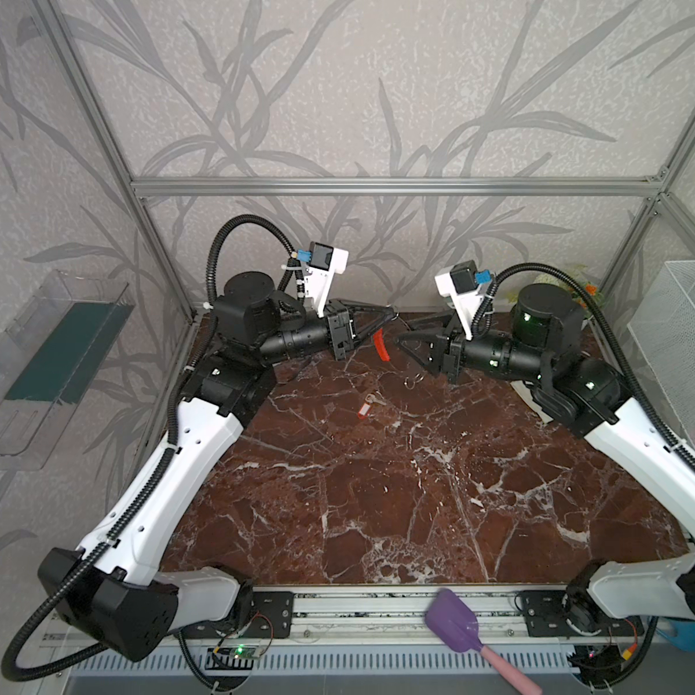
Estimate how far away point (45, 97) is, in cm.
74.5
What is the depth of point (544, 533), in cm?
84.9
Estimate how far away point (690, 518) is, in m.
0.43
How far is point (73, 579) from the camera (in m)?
0.37
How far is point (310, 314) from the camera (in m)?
0.56
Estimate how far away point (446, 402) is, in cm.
104.3
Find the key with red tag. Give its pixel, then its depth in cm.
(370, 399), 105.0 cm
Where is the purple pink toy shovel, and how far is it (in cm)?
(449, 619), 73.6 cm
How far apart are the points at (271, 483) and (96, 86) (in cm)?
86.0
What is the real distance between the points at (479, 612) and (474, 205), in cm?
86.8
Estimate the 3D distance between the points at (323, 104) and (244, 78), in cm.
15.6
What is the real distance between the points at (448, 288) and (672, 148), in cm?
77.0
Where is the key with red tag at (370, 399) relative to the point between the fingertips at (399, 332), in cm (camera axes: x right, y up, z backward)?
-4.6, -14.9, -44.2
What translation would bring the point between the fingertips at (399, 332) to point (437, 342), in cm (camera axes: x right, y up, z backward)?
4.4, -1.5, 6.4
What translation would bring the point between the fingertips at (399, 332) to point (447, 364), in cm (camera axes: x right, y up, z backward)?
5.6, -4.3, 7.0
